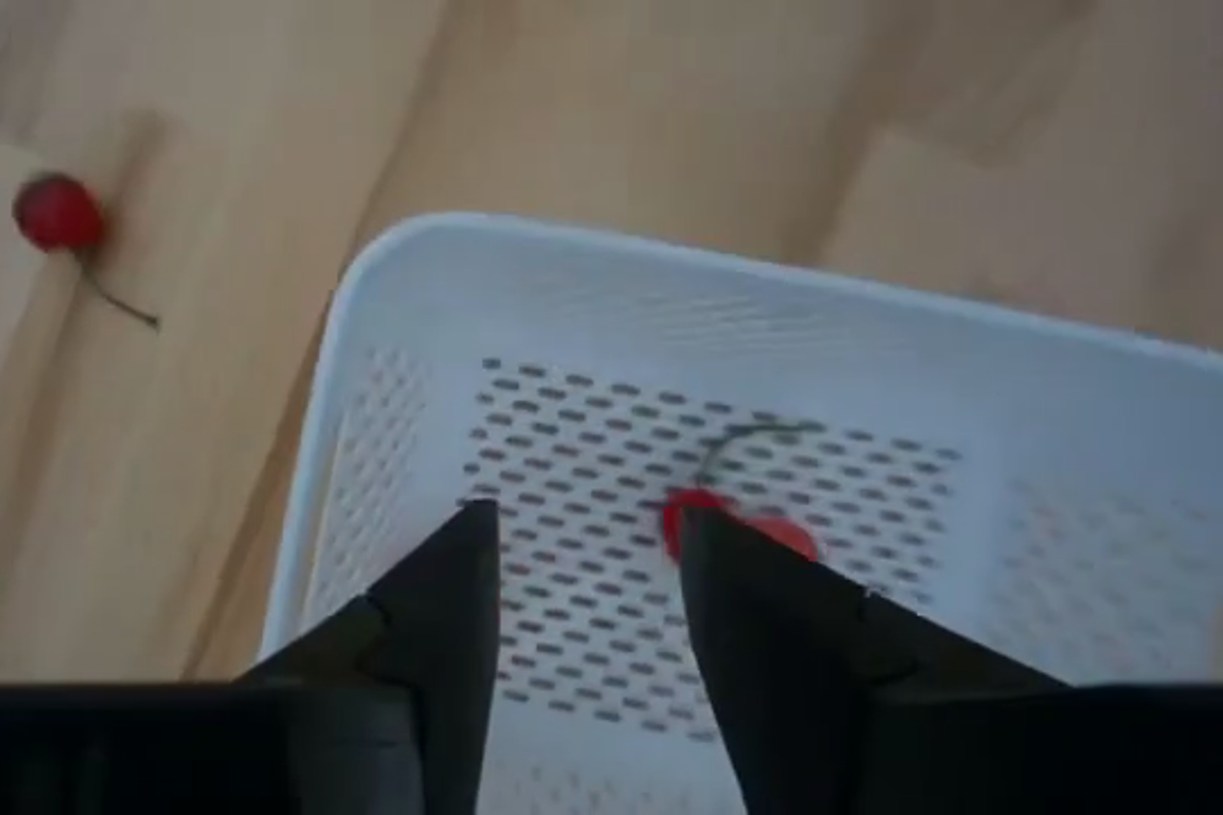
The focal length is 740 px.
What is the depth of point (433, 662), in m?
0.06
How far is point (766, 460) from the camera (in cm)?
22.7
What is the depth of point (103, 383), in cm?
23.7
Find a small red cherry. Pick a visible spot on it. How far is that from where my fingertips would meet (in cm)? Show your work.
Where the fingertips would meet: at (591, 543), depth ≈ 11.0 cm
Small red cherry: at (57, 213), depth ≈ 22.2 cm
Forward = object depth − fingertip depth = 22.2 − 11.0 = 11.2 cm
Right of the fingertips ≈ -15.2 cm
Down from the fingertips ≈ -8.1 cm
Straight-line distance = √(forward² + right² + down²) = √(11.2² + (-15.2)² + (-8.1)²) = 20.5 cm
